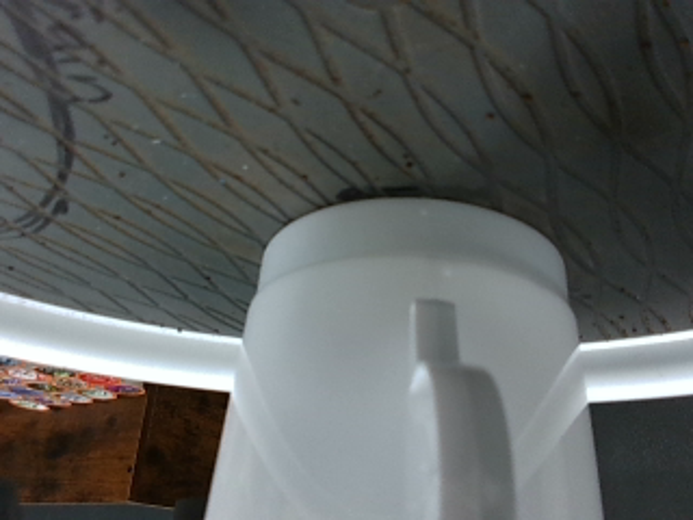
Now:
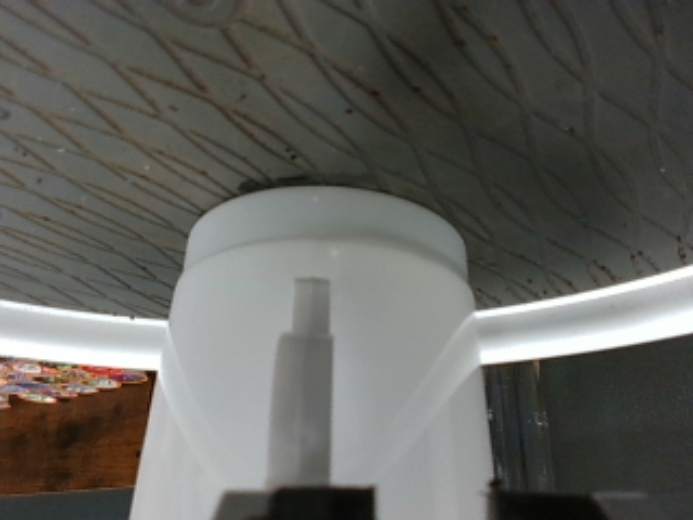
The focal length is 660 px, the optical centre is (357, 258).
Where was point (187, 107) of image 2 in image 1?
[311, 100]
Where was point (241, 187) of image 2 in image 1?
[340, 195]
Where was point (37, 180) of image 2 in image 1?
[120, 174]
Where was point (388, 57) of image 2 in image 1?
[558, 55]
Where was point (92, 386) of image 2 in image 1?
[86, 396]
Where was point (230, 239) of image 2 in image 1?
[326, 251]
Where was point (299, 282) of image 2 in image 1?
[422, 304]
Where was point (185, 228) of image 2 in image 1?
[264, 237]
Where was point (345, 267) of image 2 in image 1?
[458, 290]
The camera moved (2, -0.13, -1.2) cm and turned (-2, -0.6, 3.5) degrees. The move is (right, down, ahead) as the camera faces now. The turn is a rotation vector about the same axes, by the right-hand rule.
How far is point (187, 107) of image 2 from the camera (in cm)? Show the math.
Same point in image 1: (311, 100)
Lens distortion: small
Corrected for the turn = (311, 100) rotated by (2, 0.6, -3.5) degrees = (307, 79)
Shift in x = 307 - 187 = 120 px
Pixels from centre = 307 - 357 = -50 px
Depth = (focal length * move right - pixels from centre * move ahead) / shift = (660 * 2 - (-50) * (-1.2)) / 120 = (1320 - 60) / 120 = 1260 / 120 = 10.5 cm
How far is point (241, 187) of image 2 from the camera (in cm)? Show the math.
Same point in image 1: (340, 195)
Lens distortion: small
Corrected for the turn = (340, 195) rotated by (2, 0.6, -3.5) degrees = (342, 173)
Shift in x = 342 - 241 = 101 px
Pixels from centre = 342 - 357 = -15 px
Depth = (focal length * move right - pixels from centre * move ahead) / shift = (660 * 2 - (-15) * (-1.2)) / 101 = (1320 - 18) / 101 = 1302 / 101 = 12.9 cm
